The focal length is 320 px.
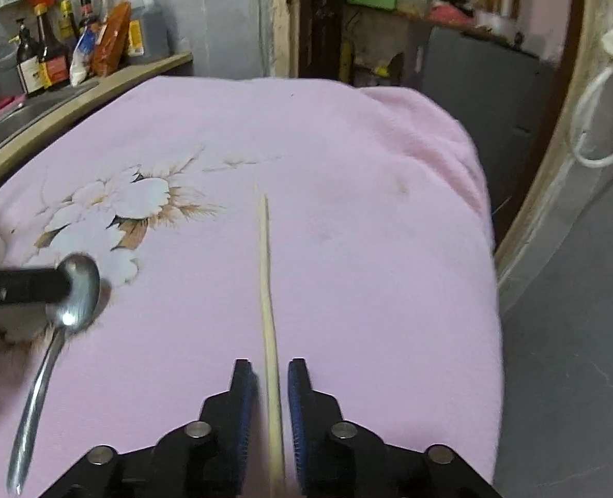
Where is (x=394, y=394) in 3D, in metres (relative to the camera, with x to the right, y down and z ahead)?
(0.039, 0.061, 0.122)

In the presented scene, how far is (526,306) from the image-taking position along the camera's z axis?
811 mm

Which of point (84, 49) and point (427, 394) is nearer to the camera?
point (427, 394)

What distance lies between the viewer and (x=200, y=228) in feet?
0.64

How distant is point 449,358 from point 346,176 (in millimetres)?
152

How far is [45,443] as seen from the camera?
8.7cm

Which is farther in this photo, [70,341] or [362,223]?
[362,223]

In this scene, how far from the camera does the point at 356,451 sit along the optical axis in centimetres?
6.7

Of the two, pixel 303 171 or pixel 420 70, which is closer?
pixel 303 171

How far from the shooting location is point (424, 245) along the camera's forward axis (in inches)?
7.41

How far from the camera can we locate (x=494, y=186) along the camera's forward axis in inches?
41.00

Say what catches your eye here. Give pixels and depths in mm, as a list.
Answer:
- spoon (82, 298): 137 mm
- single wooden chopstick (268, 303): 153 mm
- pink flowered cloth (371, 251): 183 mm

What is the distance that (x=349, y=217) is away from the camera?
0.20 metres

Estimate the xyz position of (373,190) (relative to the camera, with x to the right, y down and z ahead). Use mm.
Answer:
(49, -43, 226)

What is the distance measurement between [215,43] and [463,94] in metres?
0.76

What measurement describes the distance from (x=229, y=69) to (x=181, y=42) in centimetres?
15.3

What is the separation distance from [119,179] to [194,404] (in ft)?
0.67

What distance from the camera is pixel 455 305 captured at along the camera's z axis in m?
0.16
